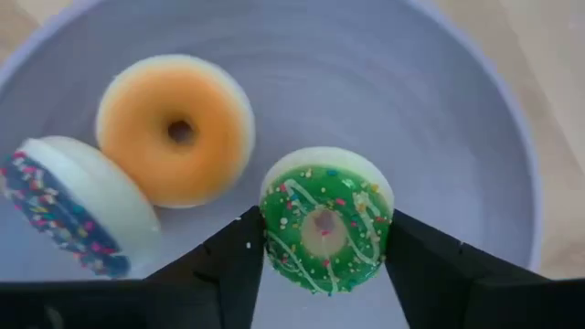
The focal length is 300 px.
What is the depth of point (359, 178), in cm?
8.5
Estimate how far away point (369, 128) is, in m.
0.115
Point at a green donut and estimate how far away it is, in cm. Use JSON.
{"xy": [325, 208], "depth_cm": 8.7}
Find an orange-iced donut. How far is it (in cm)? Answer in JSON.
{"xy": [175, 120], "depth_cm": 9.1}
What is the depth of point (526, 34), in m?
0.117
